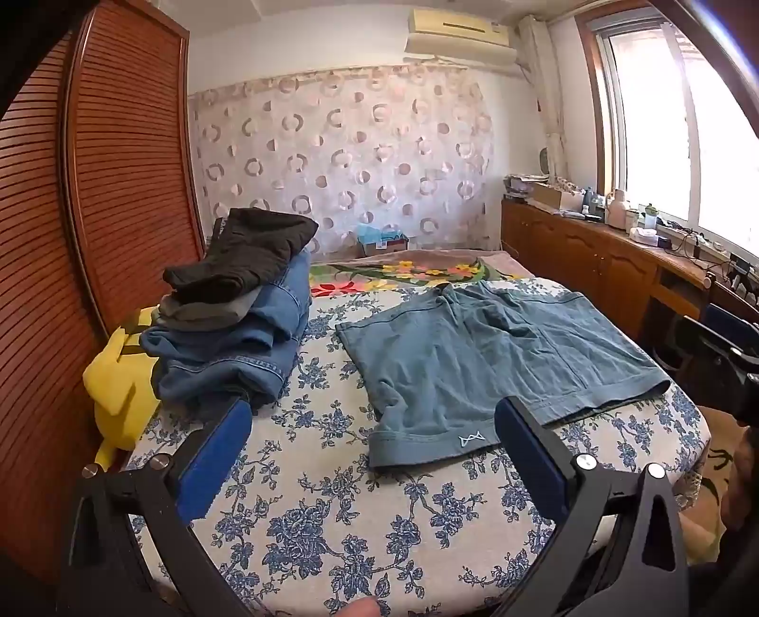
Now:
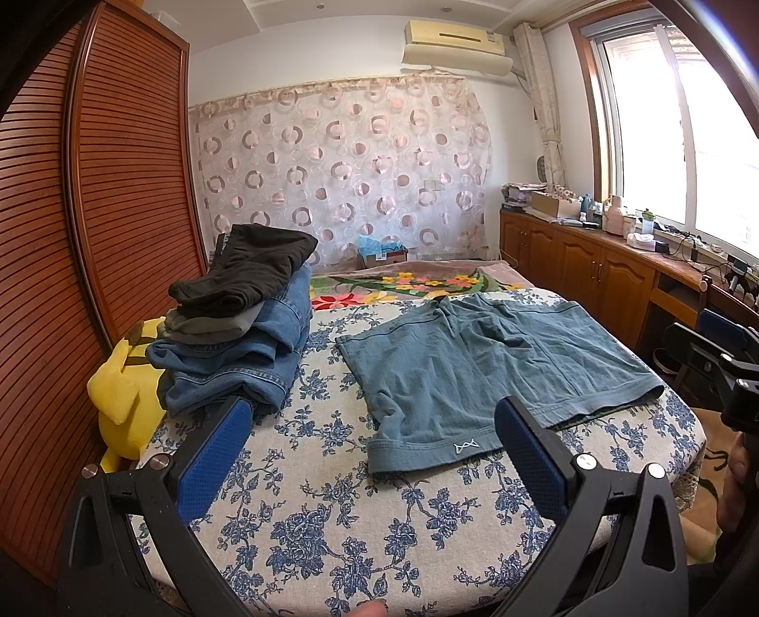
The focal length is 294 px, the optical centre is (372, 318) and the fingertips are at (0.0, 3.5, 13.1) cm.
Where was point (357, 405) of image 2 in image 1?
[358, 395]
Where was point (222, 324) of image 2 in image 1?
[218, 310]
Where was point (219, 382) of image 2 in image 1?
[214, 370]
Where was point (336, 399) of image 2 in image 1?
[336, 388]
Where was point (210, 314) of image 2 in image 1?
[206, 299]
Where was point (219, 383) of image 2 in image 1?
[214, 371]
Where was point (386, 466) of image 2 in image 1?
[388, 459]
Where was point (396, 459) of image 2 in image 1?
[398, 452]
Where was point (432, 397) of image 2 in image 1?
[435, 387]
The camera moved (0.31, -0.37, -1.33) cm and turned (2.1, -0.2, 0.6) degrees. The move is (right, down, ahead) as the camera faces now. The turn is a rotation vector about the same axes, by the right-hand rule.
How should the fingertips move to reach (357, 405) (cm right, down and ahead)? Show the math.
In image 1: (358, 395)
Lens distortion: small
Without the rotation = (358, 395) rotated by (-2.1, 0.2, -0.6) degrees = (360, 407)
Shift in x = 360 - 357 = 3 px, too small to triangulate
Depth by eye ≈ 31.6 cm
Right of the camera ≈ -1.6 cm
Down from the camera ≈ 9.6 cm
From the fingertips = (right, down, depth) - fingertips = (-1.6, 9.6, 31.6) - (0.0, 3.5, 13.1) = (-1.6, 6.1, 18.5) cm
Is that point where the fingertips would close? no
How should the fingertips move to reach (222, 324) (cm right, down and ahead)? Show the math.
In image 1: (218, 310)
Lens distortion: too large to triangulate
Depth by eye ≈ 28.3 cm
Right of the camera ≈ -15.8 cm
Down from the camera ≈ 0.7 cm
From the fingertips = (right, down, depth) - fingertips = (-15.8, 0.7, 28.3) - (0.0, 3.5, 13.1) = (-15.8, -2.8, 15.2) cm
Is that point where the fingertips would close? no
